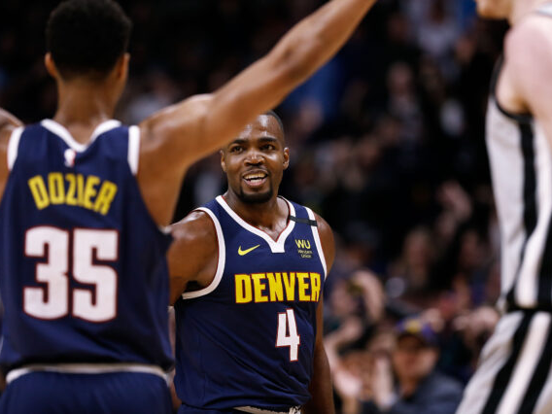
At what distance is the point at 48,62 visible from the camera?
259 inches

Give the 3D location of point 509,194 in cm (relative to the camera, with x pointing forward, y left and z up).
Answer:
(602, -79, 4)

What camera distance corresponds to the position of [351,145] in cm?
2469

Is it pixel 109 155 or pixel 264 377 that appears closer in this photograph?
pixel 109 155

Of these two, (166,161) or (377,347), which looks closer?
(166,161)

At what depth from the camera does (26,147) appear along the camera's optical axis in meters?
6.32

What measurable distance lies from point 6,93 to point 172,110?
20.3 m

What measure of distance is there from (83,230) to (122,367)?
512 mm

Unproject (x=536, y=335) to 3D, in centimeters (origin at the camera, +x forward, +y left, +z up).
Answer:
(578, -85, -42)

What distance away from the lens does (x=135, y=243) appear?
6.27 meters

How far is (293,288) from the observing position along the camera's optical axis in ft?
32.7

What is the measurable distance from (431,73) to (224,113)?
59.5 feet

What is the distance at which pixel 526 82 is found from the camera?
18.3 ft

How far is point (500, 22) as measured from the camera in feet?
81.6

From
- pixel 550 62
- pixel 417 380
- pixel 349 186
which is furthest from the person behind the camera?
pixel 349 186

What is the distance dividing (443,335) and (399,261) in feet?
17.6

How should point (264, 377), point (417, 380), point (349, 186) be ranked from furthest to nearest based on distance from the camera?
point (349, 186)
point (417, 380)
point (264, 377)

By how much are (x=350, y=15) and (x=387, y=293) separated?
47.0 ft

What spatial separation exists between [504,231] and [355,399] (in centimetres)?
886

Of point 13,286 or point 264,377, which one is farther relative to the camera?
point 264,377

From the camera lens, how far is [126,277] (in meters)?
6.26

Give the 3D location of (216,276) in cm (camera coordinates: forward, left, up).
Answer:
(972, 33, -38)

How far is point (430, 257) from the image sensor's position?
2017 cm
